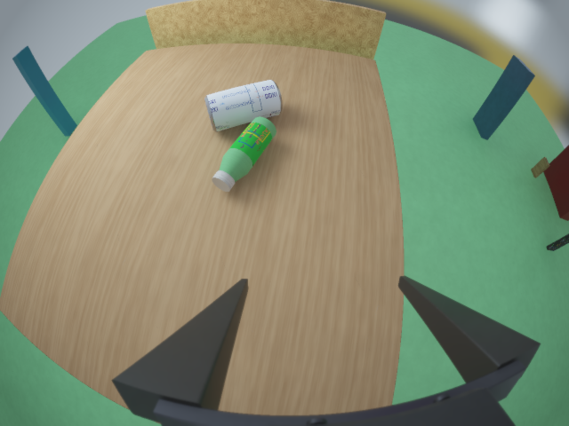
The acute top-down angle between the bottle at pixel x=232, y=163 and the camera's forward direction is 23 deg.
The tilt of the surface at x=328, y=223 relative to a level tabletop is 0 deg.
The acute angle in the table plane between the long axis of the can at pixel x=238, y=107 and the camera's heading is 65 deg.
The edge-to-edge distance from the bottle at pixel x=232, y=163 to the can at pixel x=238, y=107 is 0.4 inches.
